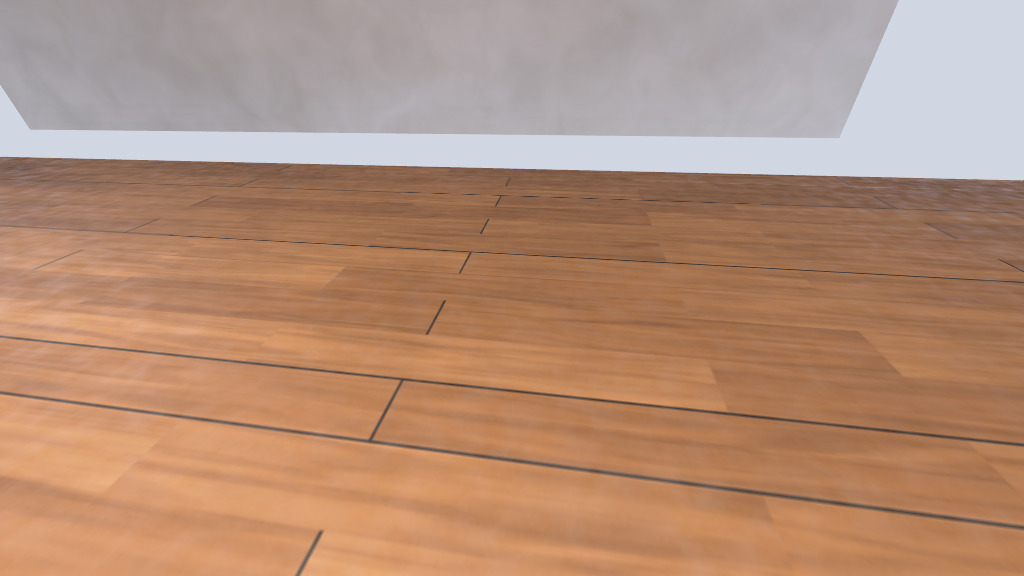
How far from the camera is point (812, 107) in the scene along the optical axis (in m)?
2.315

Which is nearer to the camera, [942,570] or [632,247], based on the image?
[942,570]

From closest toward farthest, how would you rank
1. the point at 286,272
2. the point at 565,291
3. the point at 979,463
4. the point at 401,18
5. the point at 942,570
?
the point at 942,570, the point at 979,463, the point at 565,291, the point at 286,272, the point at 401,18

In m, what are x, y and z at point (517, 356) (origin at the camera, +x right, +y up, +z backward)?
(0.011, -0.135, -0.733)

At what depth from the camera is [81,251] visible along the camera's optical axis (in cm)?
116.9

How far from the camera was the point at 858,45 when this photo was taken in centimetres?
212.6

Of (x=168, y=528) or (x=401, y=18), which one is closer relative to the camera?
(x=168, y=528)

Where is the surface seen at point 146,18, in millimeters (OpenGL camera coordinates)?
(-2584, 1906, -2625)

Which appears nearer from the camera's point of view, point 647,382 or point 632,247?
point 647,382

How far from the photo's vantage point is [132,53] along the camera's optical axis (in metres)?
2.770

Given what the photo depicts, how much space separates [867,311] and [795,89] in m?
2.141

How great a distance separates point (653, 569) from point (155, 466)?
70.4cm

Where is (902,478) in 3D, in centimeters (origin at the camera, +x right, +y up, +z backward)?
(54.1, -26.4, -51.5)

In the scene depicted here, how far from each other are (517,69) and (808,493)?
262.1 centimetres

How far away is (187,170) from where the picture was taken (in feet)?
6.510

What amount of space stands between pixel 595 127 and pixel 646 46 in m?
0.532

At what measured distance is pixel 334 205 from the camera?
4.870 feet

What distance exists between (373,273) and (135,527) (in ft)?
2.141

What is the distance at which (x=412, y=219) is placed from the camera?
4.414 ft

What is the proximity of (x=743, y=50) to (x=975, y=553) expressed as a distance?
2.619 m

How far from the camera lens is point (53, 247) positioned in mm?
1198

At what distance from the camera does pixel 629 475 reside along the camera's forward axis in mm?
525

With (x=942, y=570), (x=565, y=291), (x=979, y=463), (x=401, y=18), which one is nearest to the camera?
(x=942, y=570)
